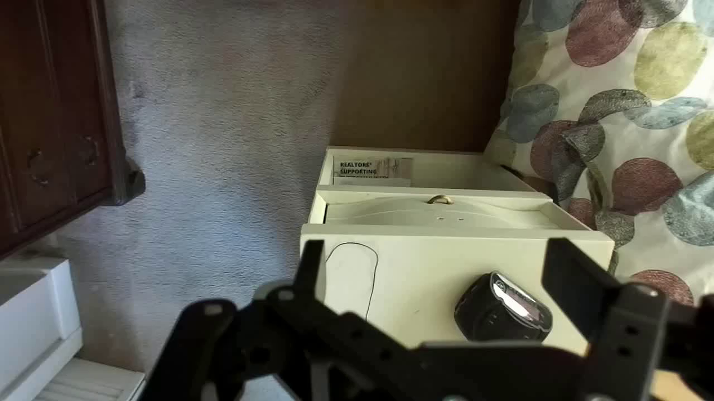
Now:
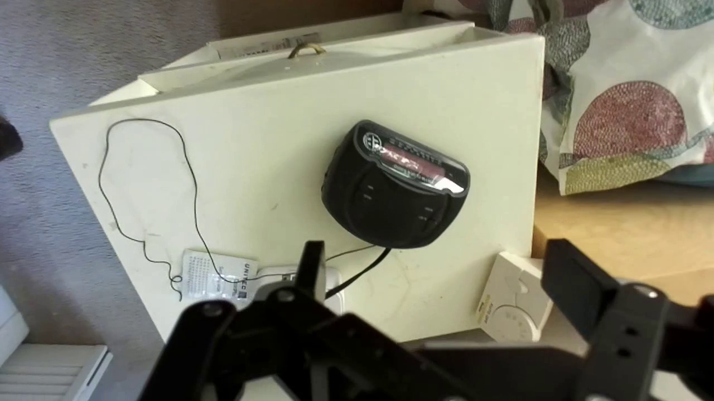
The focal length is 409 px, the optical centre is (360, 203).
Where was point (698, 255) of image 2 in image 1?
out of view
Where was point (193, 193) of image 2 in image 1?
[370, 292]
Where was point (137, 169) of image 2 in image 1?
[341, 271]
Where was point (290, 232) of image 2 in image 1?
[419, 328]
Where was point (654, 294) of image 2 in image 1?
on the gripper
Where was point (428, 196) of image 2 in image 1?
[528, 328]
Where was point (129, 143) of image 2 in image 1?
[344, 255]
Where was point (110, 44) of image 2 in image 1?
[243, 130]
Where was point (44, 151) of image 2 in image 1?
[160, 198]
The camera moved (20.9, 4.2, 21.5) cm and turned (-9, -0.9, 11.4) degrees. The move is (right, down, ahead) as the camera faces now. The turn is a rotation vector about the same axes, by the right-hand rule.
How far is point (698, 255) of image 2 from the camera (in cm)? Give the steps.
Match in image 1: out of view, so can't triangulate
Depth by eye: about 42.6 cm
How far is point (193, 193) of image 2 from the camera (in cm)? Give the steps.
Match in image 1: (370, 292)
Lens distortion: small
Without the rotation = (370, 292) rotated by (9, 0.9, -11.4) degrees = (387, 223)
Parallax in x = 387 - 193 = 194 px
Pixels from centre = 387 - 360 = 27 px
Depth = (focal length * move right - pixels from centre * move ahead) / parallax = (409 * 20.9 - 27 * 21.5) / 194 = (8548.1 - 580.5) / 194 = 7967.6 / 194 = 41.1 cm
